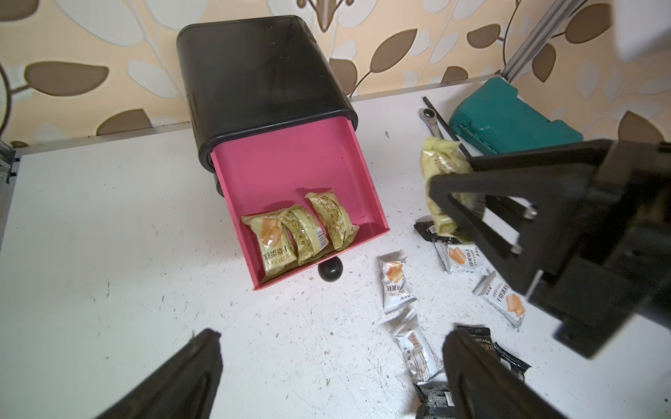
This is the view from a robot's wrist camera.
I'm aiming for the pulled-out pink drawer at (273, 166): left or right from here? -> left
Project the fingertip-to-frontmost yellow-green packet at (332, 214) vector onto the approach axis: how long is it (mm)? No need to be exact. -> 193 mm
Align with the white packet at (492, 288): left or right? -> right
Check the distance from my fingertips to the black packet at (511, 360). (in mm) No need to be exact. -> 409 mm
By how much, and which way, is the frontmost yellow-green packet at (332, 214) off to the side of the gripper (mm)? No need to be exact. -> 3 mm to the left
Along the gripper's forward direction, how far do the fingertips have left to the white packet at (492, 288) (mm)? No need to be exact. -> 237 mm
